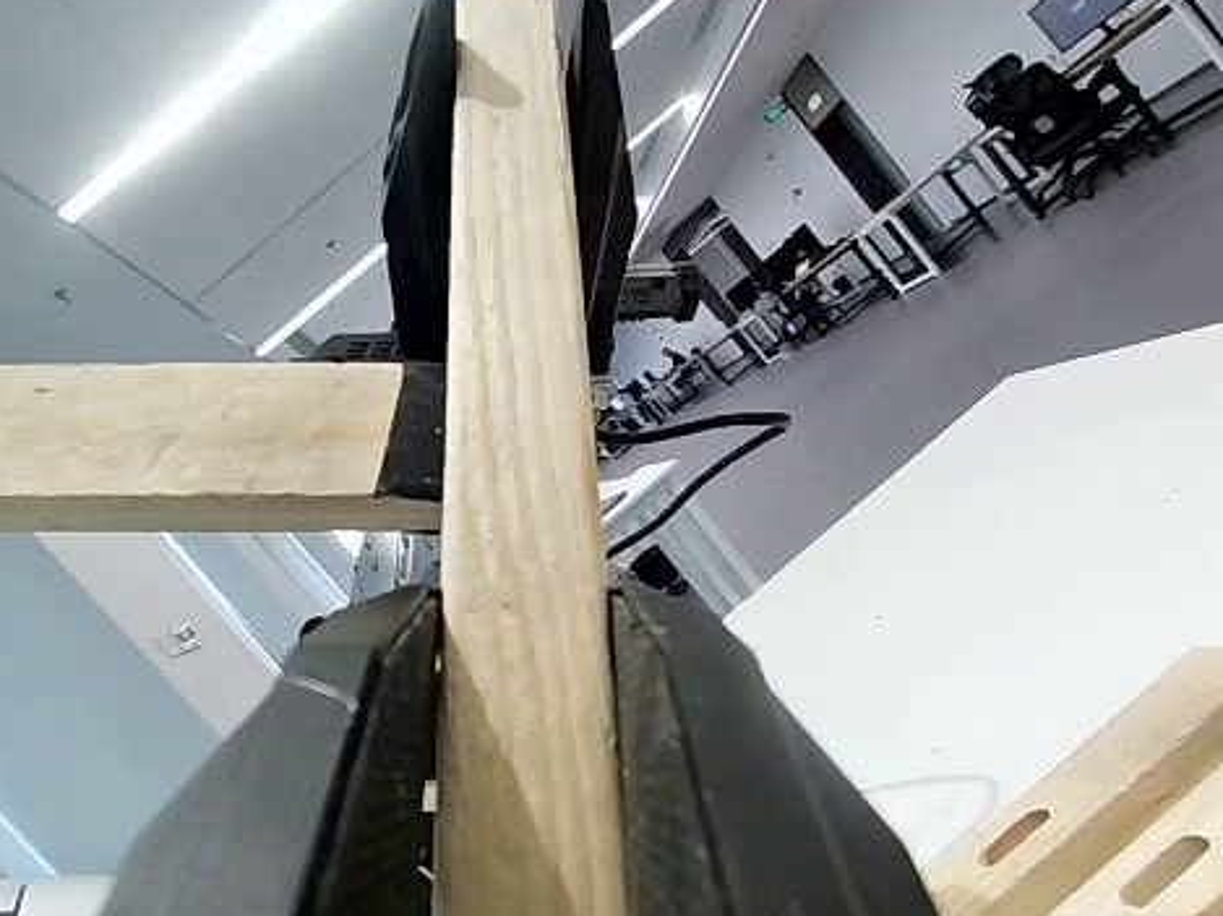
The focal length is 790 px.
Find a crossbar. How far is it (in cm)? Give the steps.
Pixel: (43, 442)
Endpoints: (71, 366), (71, 531)
Size in pixels = 531 - 366 = 165 px
True size: about 3.0 cm
Distance from the camera = focal length * true size / size in pixels = 790 * 3.0 / 165 = 14.4 cm
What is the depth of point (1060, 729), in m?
0.327
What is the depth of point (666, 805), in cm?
6.7
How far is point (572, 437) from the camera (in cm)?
10.7
